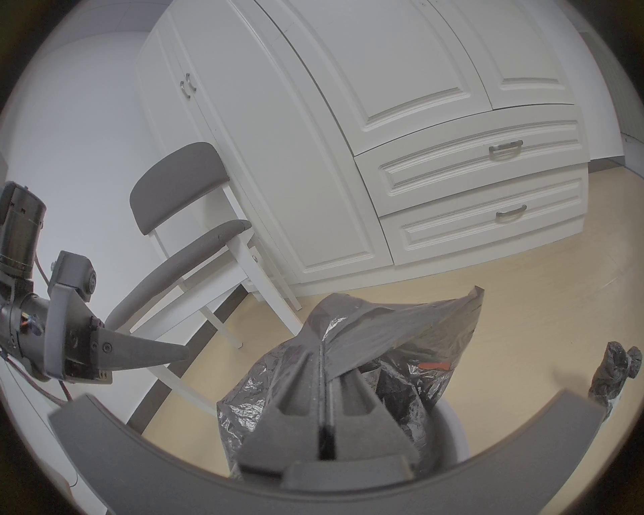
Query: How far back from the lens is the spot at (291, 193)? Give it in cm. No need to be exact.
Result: It's roughly 54 cm from the lens.
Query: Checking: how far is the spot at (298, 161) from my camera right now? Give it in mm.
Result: Its depth is about 474 mm.
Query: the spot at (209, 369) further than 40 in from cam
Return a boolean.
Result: false
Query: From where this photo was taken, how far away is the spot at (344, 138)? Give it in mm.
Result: The depth is 402 mm.
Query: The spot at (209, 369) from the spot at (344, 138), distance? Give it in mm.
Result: Around 1034 mm, point to point.
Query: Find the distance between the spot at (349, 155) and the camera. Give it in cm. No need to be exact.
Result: Roughly 42 cm from the viewpoint.
